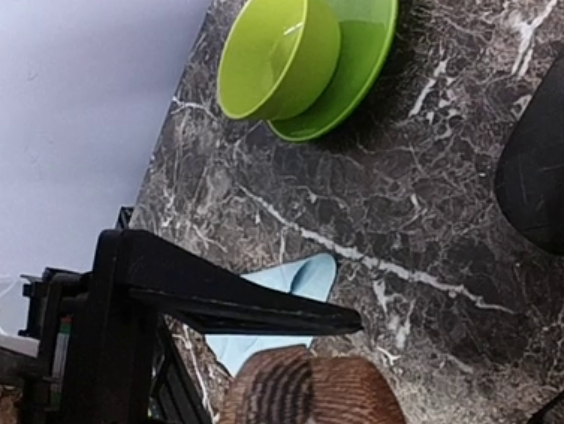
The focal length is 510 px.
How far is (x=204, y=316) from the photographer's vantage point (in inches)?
7.02

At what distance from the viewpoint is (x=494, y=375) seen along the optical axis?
21.4 cm

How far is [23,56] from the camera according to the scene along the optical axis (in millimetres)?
587

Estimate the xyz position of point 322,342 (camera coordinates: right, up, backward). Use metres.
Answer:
(0.025, -0.083, -0.320)

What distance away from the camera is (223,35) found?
21.80 inches

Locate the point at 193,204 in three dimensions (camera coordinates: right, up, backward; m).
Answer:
(-0.091, 0.008, -0.526)

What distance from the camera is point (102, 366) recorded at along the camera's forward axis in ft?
0.48

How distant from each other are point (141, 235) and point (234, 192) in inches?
11.67

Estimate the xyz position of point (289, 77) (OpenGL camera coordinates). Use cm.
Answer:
(0.4, 8.4, -31.4)

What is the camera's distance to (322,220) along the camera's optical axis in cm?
34.3

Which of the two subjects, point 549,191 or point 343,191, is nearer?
point 549,191

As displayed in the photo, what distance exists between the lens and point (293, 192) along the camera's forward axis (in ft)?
1.24

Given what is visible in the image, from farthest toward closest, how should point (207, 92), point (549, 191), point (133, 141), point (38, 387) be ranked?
point (133, 141), point (207, 92), point (549, 191), point (38, 387)

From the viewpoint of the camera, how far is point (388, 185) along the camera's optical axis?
0.30 meters

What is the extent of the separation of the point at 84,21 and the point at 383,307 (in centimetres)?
53.7

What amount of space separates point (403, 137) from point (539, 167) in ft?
0.39

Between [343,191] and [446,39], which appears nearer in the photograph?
[446,39]

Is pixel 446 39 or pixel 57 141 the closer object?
pixel 446 39

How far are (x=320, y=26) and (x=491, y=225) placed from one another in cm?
16.8

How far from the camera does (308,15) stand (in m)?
0.30

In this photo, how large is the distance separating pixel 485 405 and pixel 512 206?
95 mm

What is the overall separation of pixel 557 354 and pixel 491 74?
5.71 inches

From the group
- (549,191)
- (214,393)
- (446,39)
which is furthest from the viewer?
(214,393)
